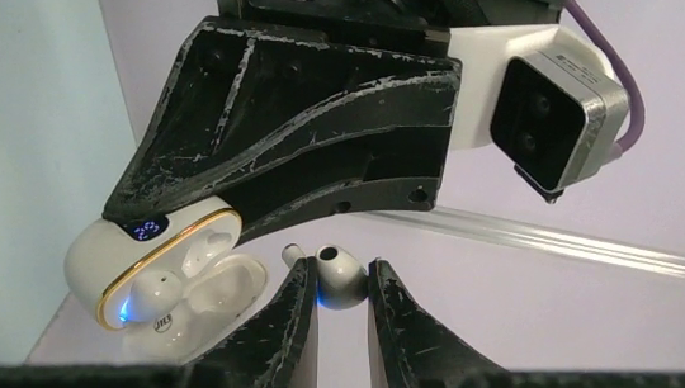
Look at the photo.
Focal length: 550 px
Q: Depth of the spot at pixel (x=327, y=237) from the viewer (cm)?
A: 87.5 centimetres
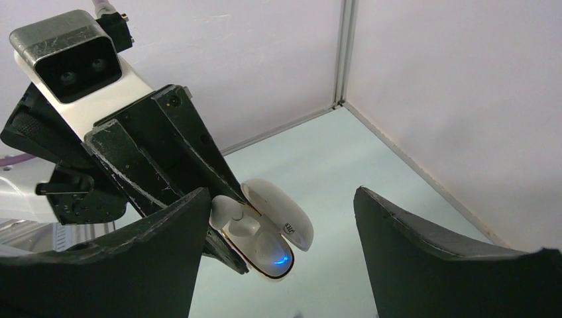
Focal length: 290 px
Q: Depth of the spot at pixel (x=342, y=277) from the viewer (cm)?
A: 56.0 centimetres
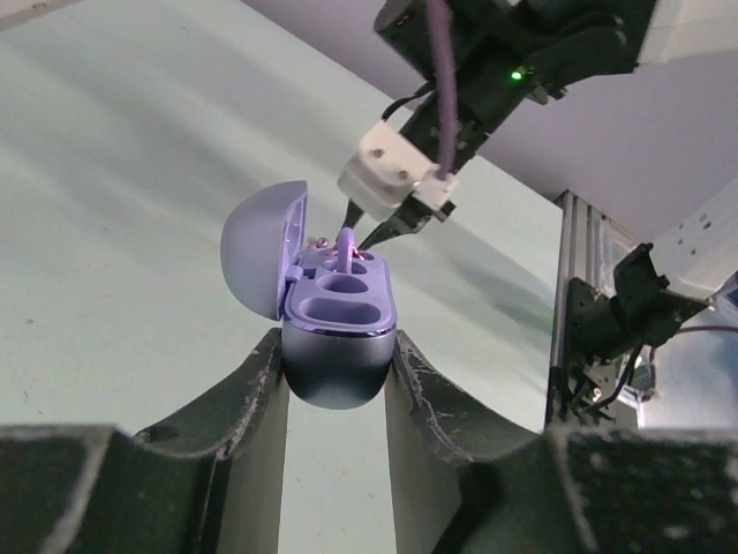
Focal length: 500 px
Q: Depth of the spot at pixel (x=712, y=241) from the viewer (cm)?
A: 47.6 centimetres
